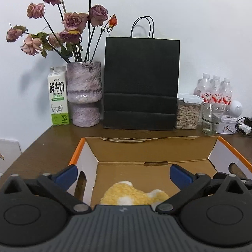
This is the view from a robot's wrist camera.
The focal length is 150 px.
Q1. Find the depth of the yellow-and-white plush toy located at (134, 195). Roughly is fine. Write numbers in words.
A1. one hundred seventy-four millimetres

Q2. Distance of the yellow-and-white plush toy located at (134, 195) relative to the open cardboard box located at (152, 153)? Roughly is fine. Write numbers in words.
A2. one hundred fifty-four millimetres

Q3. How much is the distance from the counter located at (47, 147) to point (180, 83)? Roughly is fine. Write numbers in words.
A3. five hundred fifty-three millimetres

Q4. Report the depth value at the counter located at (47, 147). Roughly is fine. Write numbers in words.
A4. three hundred eighty-five millimetres

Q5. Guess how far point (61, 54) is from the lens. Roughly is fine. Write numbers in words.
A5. four hundred fourteen millimetres

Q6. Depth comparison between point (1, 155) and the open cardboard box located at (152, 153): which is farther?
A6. point (1, 155)

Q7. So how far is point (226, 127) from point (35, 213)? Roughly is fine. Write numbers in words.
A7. six hundred thirty millimetres

